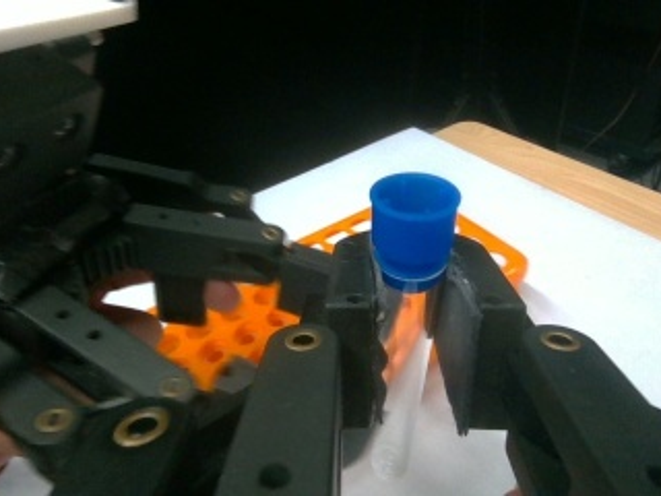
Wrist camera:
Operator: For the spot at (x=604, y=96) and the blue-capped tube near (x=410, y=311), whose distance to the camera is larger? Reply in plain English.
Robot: The spot at (x=604, y=96) is more distant.
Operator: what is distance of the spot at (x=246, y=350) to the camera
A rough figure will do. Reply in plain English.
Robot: The camera is 26 cm from the spot at (x=246, y=350).
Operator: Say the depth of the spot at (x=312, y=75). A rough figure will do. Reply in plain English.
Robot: Approximately 117 cm.
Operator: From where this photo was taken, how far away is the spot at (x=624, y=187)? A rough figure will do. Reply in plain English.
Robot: Approximately 44 cm.
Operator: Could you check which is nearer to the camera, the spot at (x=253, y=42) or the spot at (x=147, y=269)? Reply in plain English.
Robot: It looks like the spot at (x=147, y=269) is nearer.
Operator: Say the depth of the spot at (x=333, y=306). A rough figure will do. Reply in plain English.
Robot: It's about 7 cm away.
